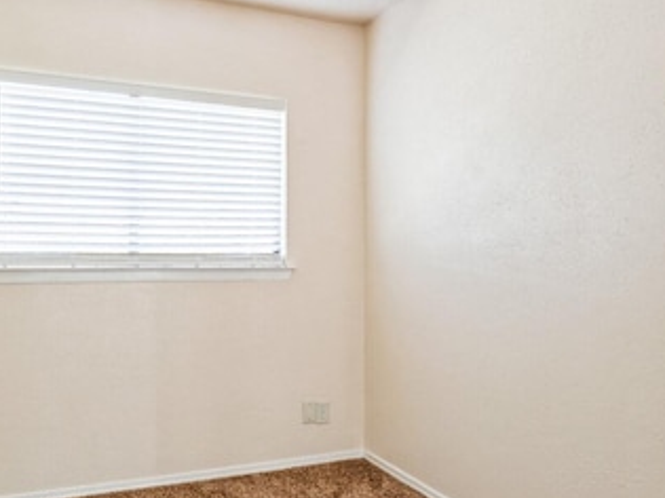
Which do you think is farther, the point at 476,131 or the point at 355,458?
the point at 355,458

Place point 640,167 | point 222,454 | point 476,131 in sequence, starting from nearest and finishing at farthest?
point 640,167
point 476,131
point 222,454

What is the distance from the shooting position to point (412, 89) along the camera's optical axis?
3106mm

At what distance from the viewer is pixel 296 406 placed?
3.32m

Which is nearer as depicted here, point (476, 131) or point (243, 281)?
point (476, 131)

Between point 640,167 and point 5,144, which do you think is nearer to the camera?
point 640,167

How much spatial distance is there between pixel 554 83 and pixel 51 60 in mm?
2153

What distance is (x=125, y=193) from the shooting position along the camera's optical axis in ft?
9.90

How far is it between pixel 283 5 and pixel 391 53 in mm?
596

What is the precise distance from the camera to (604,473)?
6.62 feet

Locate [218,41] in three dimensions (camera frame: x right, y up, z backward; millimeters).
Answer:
(-573, 1032, -3207)

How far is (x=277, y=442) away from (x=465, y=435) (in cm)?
108

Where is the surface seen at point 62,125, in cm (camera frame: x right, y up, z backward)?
(-124, 56, -290)

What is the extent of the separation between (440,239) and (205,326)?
1231 millimetres

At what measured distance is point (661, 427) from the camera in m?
1.85

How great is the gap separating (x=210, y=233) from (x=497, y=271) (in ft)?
4.76

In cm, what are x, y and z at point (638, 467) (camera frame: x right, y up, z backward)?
(93, -67, -191)

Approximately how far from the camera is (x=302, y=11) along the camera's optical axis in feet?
11.0

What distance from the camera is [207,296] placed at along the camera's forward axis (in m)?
3.16

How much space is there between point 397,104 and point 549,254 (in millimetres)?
1290

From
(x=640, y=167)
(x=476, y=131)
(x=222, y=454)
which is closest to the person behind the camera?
(x=640, y=167)

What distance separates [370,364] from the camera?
3.44 m

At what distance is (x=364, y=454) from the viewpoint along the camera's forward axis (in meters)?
3.44
